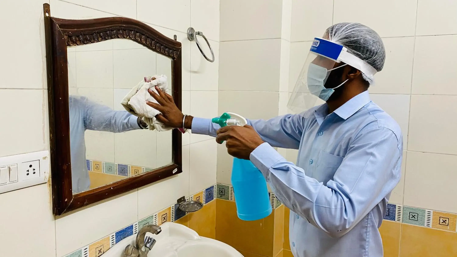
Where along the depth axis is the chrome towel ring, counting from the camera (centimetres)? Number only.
143.3

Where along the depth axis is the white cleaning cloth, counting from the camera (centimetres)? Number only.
112.7

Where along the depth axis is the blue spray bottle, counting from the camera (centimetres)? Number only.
116.4

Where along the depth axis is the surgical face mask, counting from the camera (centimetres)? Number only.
105.3

